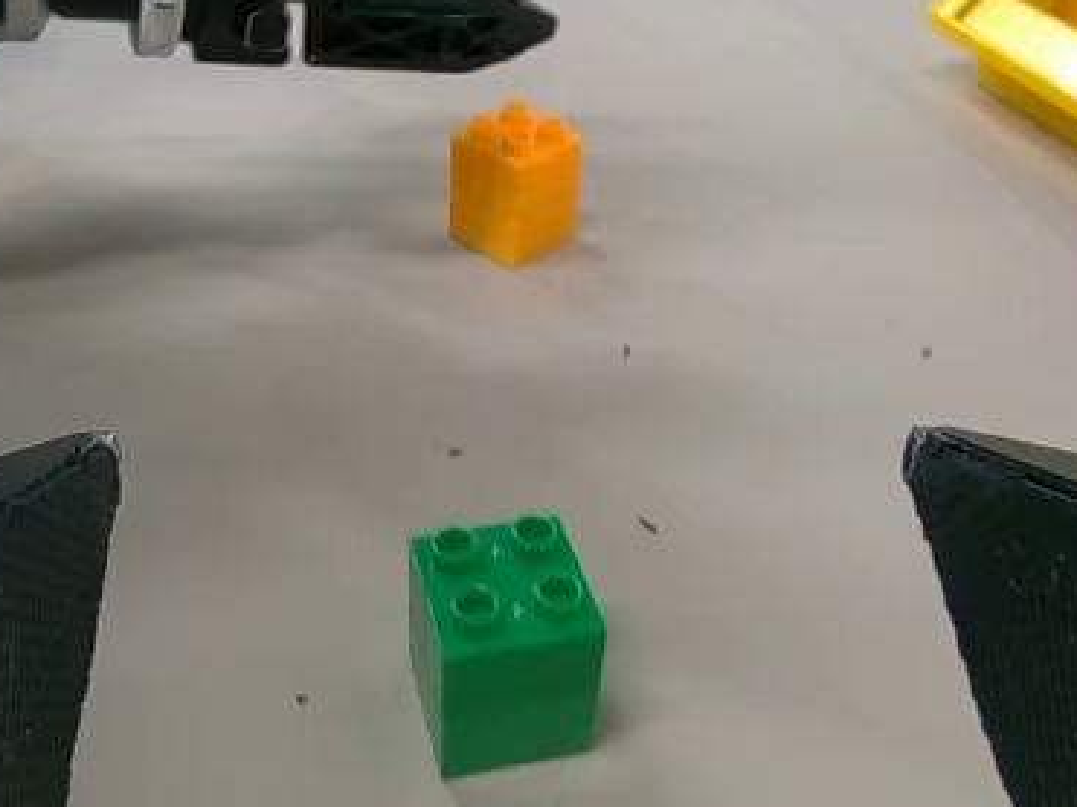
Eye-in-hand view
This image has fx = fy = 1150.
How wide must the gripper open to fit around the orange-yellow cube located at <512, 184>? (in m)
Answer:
Approximately 0.042 m.
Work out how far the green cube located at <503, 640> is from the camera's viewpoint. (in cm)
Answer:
Roughly 20.2 cm.
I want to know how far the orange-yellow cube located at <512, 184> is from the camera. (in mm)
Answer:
The depth is 349 mm.
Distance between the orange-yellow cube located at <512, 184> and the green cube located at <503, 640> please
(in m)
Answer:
0.178 m or so.
